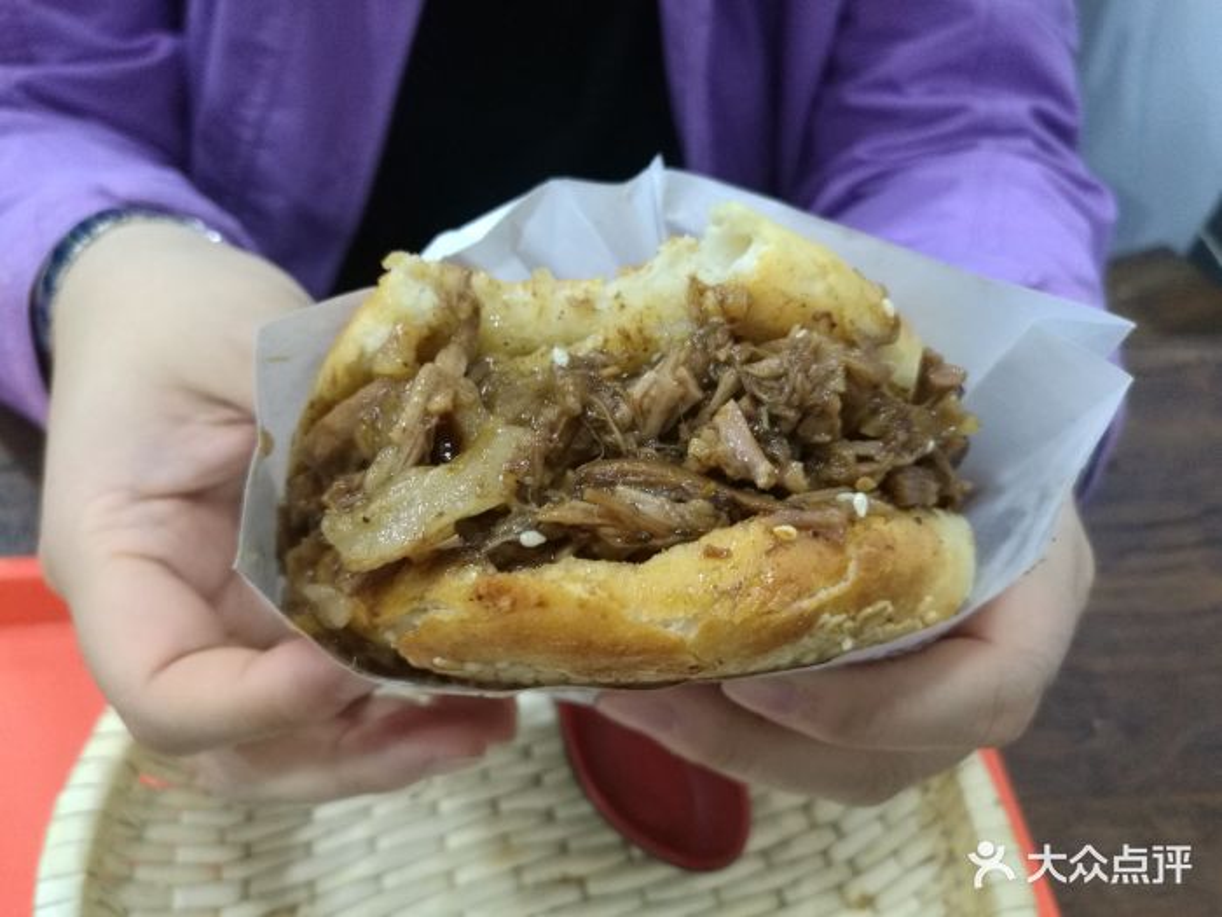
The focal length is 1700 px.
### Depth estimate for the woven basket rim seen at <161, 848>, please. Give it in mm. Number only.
337

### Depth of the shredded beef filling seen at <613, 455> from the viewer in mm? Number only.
279

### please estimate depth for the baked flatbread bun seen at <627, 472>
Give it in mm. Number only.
272

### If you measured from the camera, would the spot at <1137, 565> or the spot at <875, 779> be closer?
spot at <875, 779>

